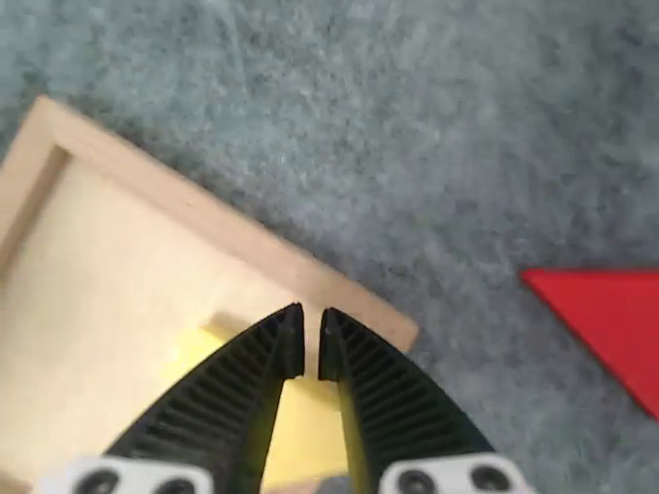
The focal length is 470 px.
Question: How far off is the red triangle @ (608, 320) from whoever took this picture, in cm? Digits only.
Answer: 13.8

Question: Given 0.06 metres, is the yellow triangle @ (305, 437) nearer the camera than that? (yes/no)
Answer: No.

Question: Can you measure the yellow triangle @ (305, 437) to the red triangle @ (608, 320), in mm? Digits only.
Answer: 95

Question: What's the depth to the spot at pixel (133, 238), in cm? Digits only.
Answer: 13.9

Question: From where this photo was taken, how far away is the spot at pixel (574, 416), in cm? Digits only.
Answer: 15.0

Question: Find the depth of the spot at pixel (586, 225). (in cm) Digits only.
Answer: 14.2

